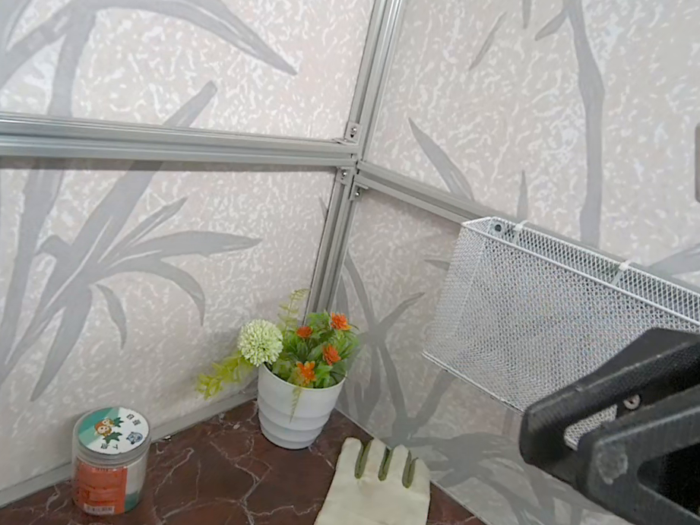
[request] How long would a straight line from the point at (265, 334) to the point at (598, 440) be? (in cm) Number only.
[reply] 59.0
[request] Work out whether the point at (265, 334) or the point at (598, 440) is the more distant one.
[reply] point at (265, 334)
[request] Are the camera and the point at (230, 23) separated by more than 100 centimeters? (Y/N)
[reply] N
